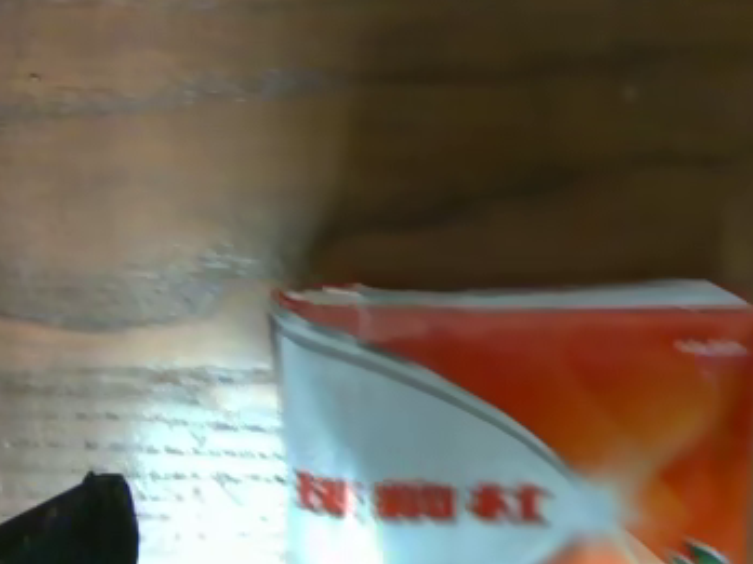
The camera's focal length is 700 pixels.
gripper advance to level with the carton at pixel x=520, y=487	7mm
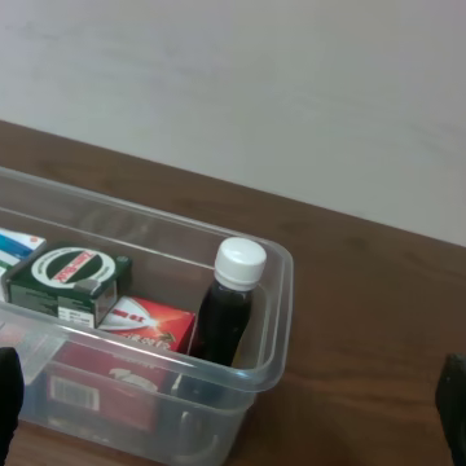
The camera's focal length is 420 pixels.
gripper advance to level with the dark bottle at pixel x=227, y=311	143mm
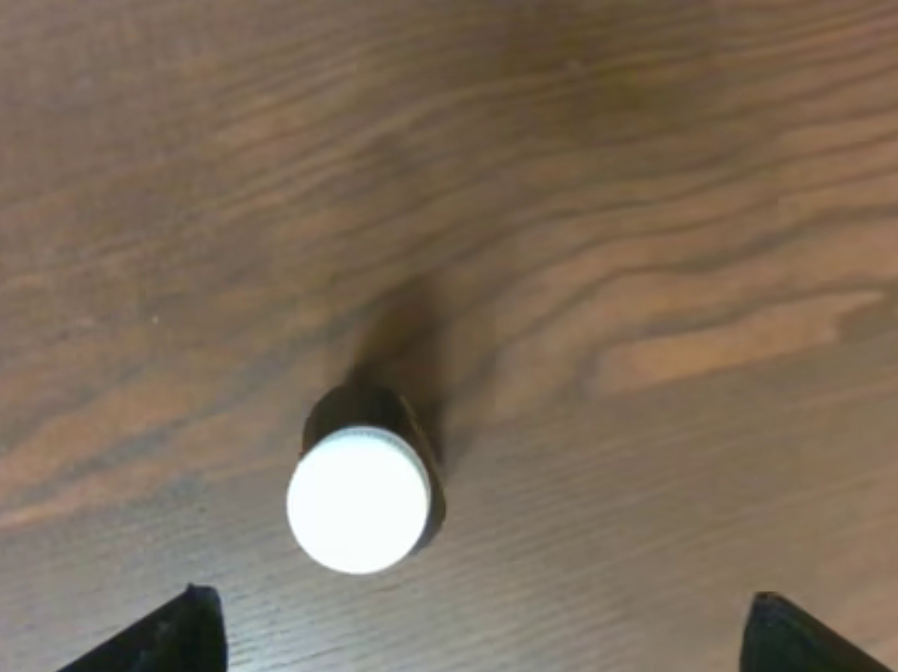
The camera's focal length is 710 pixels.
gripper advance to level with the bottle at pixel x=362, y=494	55mm
